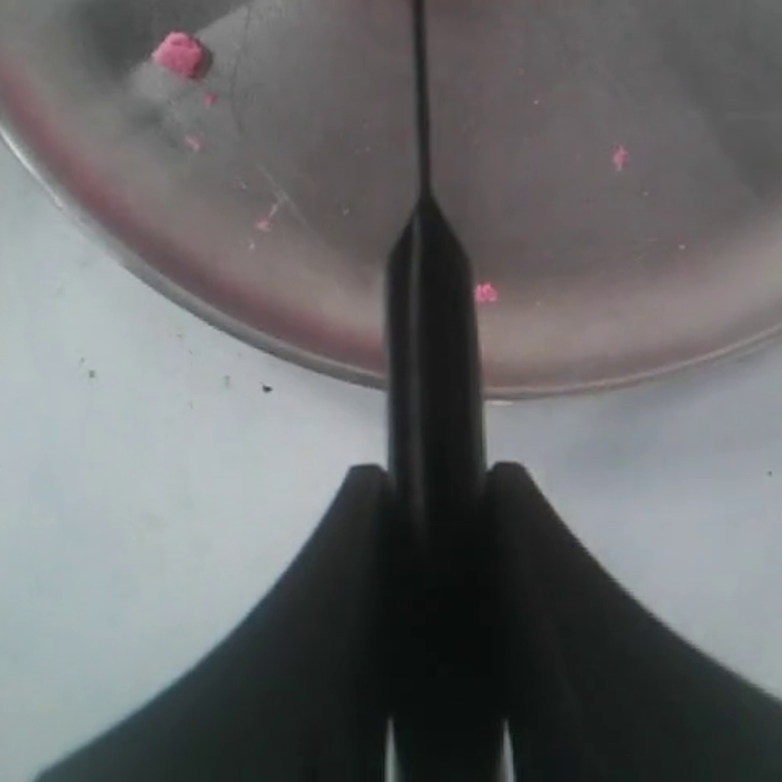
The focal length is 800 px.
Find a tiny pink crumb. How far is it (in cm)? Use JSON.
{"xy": [181, 52], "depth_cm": 18.1}
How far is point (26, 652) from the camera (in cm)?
19.3
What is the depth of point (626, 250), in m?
0.18
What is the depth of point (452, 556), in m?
0.10
